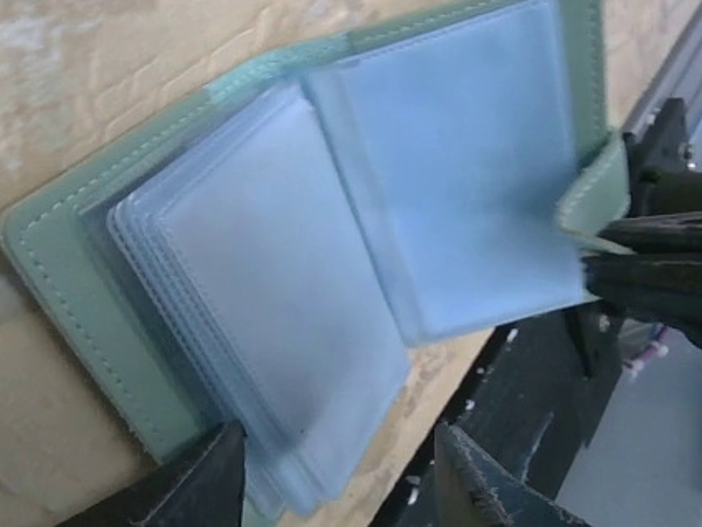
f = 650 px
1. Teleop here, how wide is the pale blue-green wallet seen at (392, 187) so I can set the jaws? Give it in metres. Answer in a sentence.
The span of the pale blue-green wallet seen at (392, 187) from edge to edge is 0.092 m.
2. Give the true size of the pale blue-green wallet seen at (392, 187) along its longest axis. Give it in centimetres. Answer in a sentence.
Lengthwise, the pale blue-green wallet seen at (392, 187) comes in at around 13.4 cm.
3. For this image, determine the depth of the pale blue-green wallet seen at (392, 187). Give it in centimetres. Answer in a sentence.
The pale blue-green wallet seen at (392, 187) sits 16.7 cm from the camera.
